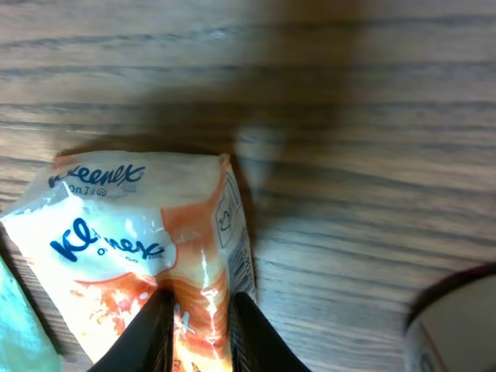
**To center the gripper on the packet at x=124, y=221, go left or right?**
left

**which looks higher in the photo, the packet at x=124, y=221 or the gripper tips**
the packet at x=124, y=221

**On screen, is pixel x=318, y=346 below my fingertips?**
yes

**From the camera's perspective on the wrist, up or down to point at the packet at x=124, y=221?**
up

